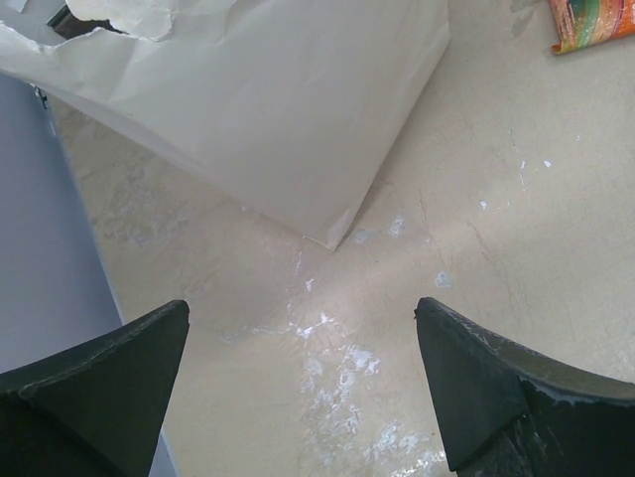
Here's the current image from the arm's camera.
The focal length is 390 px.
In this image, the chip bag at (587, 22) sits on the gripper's right.
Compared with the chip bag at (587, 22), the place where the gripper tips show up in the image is lower.
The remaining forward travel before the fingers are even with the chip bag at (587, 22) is 31 centimeters.
